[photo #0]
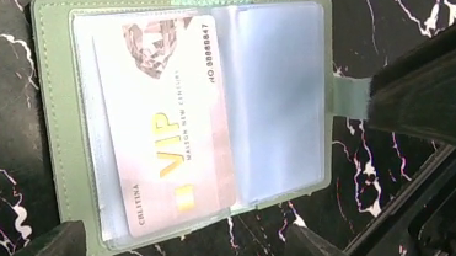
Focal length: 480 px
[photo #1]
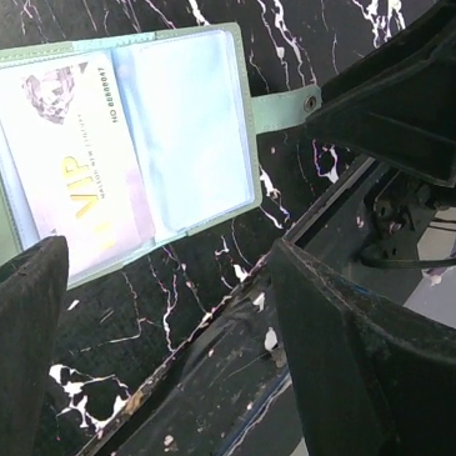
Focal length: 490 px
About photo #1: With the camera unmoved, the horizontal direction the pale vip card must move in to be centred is right.
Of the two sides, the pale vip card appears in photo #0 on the left.
